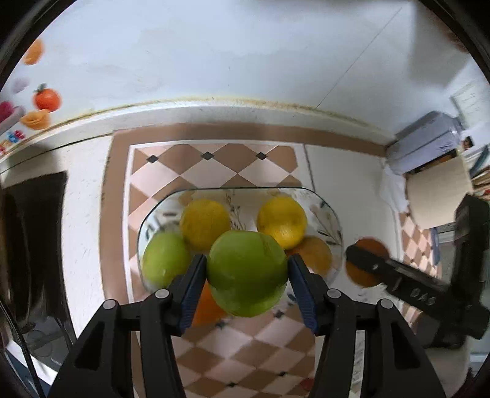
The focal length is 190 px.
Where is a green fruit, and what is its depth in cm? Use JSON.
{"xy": [247, 265], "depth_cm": 9.4}
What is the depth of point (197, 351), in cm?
20.3
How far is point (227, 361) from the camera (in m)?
0.207
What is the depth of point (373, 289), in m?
0.285
